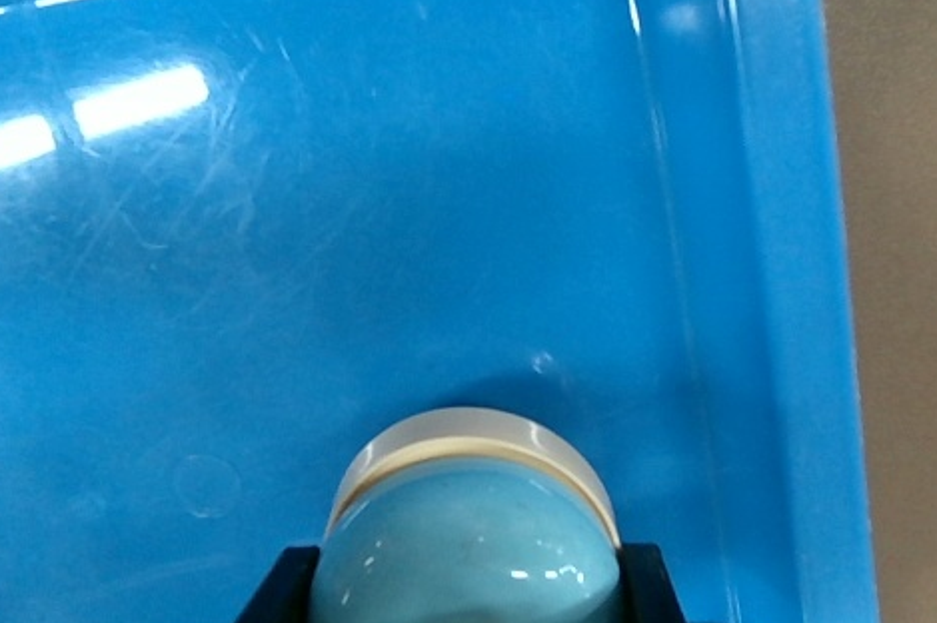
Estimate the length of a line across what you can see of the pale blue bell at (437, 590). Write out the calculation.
True size ≈ 5.3 cm
Endpoints: (312, 590), (620, 590)
Apparent size = 620 - 312 = 308 px
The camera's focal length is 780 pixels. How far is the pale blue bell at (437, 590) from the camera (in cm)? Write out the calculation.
Distance from the camera = focal length · true size / apparent size = 780 · 5.3 / 308 = 13.4 cm
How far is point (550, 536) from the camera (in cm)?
13.0
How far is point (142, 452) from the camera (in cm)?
17.5
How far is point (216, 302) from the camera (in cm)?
16.4
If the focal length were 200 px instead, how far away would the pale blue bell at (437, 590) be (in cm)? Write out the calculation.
Distance from the camera = focal length · true size / apparent size = 200 · 5.3 / 308 = 3.4 cm
